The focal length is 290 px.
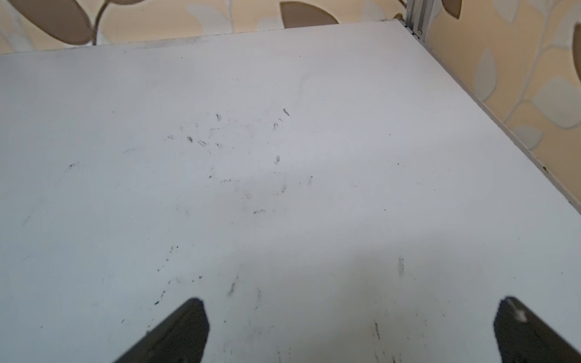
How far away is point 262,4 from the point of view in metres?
0.454

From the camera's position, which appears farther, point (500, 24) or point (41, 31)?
point (41, 31)

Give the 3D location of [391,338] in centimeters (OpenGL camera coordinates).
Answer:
(6.4, -9.1, -18.2)

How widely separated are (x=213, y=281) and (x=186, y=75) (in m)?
0.262

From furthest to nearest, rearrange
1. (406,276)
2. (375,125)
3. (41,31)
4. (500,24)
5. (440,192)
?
1. (41,31)
2. (500,24)
3. (375,125)
4. (440,192)
5. (406,276)

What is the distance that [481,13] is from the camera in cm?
34.9

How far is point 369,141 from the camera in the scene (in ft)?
0.938

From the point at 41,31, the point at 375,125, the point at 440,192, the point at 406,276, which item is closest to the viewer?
the point at 406,276

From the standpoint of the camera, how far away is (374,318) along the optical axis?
0.190 m

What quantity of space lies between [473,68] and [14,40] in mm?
648

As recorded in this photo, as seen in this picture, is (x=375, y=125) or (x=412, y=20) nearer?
(x=375, y=125)

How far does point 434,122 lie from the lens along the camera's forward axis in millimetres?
293

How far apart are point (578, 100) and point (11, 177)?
0.537 meters

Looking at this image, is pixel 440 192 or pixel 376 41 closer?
pixel 440 192

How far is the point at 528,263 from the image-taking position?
0.194m

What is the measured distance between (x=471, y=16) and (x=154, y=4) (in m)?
0.464

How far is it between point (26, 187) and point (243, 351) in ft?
0.756

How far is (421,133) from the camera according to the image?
0.285m

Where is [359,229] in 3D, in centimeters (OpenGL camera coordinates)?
(5.6, -3.5, -22.9)

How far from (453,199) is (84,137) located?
353mm

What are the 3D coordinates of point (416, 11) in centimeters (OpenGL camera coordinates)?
(22.1, 28.2, -45.8)

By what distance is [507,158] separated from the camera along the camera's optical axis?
0.827 ft

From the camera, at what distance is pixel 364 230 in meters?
0.228
